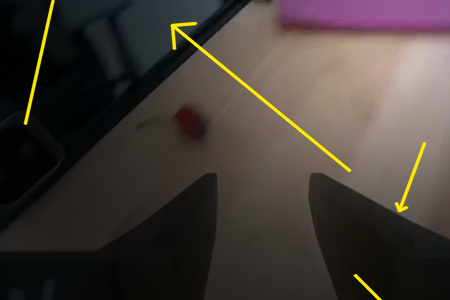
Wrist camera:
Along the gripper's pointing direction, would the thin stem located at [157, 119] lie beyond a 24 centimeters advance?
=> no
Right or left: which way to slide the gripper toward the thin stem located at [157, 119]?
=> left
